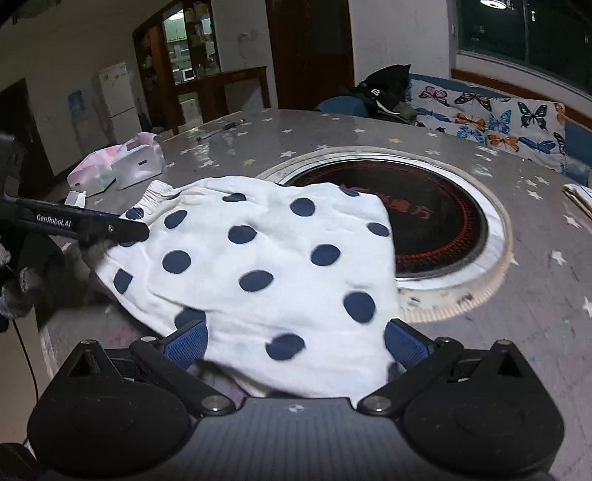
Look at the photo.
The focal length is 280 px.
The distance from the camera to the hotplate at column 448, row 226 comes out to 24.1 centimetres.
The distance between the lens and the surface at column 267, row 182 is 24.7 centimetres.
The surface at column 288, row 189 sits 23.8 centimetres from the camera.
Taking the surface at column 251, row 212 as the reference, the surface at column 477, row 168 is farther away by 12.0 centimetres.
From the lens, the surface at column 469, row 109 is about 129.6 centimetres away.
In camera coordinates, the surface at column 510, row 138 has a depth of 118.0 centimetres.
